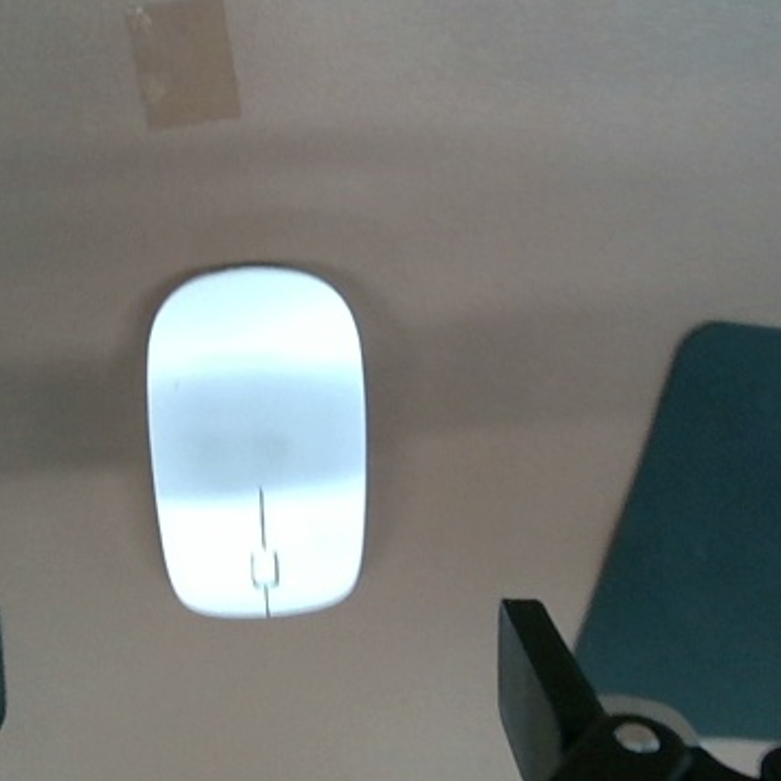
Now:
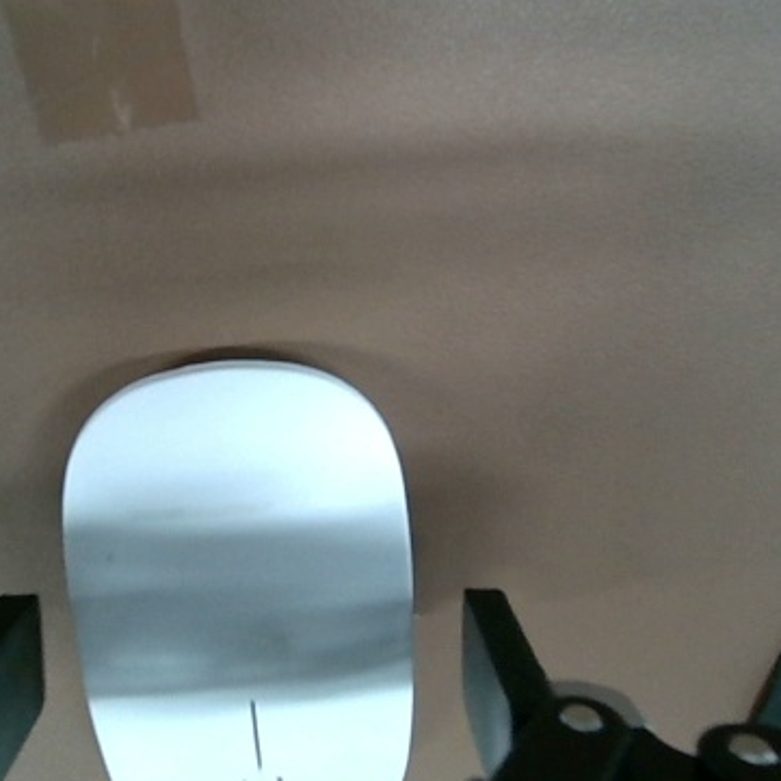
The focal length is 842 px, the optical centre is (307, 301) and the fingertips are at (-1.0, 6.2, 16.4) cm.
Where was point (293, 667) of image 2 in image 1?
[288, 468]
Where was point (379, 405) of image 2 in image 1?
[349, 301]
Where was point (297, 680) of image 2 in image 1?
[291, 477]
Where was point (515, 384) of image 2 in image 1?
[436, 291]
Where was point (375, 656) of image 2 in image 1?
[341, 467]
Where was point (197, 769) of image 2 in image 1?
[220, 542]
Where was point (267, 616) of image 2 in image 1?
[272, 435]
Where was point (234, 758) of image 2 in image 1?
[246, 535]
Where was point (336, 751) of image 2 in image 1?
[314, 540]
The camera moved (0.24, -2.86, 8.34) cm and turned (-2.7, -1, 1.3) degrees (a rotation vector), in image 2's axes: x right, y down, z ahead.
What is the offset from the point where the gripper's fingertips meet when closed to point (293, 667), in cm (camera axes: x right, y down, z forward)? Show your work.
Same point in image 1: (288, 468)
Lens distortion: small
Without the rotation = (288, 468) rotated by (2.7, 1, -1.3) degrees = (306, 427)
Disparity in y = 427 - 667 = -240 px
Pixels from centre = 427 - 301 = 126 px
Depth = (focal length × move down - pixels from centre × move ahead) / disparity = (842 × (-2.86) - 126 × 8.34) / (-240) = (-2408.12 - 1050.84) / (-240) = -3458.96 / (-240) = 14.4 cm
Right of the camera = (x - centre x) × depth / focal length = (293 - 307) × 14.4 / 842 = -0.2 cm
Down from the camera = (y - centre y) × depth / focal length = (667 - 301) × 14.4 / 842 = 6.3 cm
Offset = (right, down, depth) - fingertips = (-0.2, 6.3, 14.4) - (-1.0, 6.2, 16.4) = (0.8, 0.1, -2.0) cm
Is that point where the fingertips would close? yes
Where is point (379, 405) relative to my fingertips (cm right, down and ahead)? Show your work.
Same point in image 1: (349, 301)
Lens distortion: small
Without the rotation = (349, 301) rotated by (2.7, 1, -1.3) degrees = (363, 260)
Disparity in y = 260 - 405 = -145 px
Pixels from centre = 260 - 301 = -41 px
Depth = (focal length × move down - pixels from centre × move ahead) / disparity = (842 × (-2.86) - (-41) × 8.34) / (-145) = (-2408.12 - (-341.94)) / (-145) = -2066.18 / (-145) = 14.2 cm
Right of the camera = (x - centre x) × depth / focal length = (379 - 307) × 14.2 / 842 = 1.2 cm
Down from the camera = (y - centre y) × depth / focal length = (405 - 301) × 14.2 / 842 = 1.8 cm
Offset = (right, down, depth) - fingertips = (1.2, 1.8, 14.2) - (-1.0, 6.2, 16.4) = (2.2, -4.4, -2.2) cm
Is that point where the fingertips would close? no
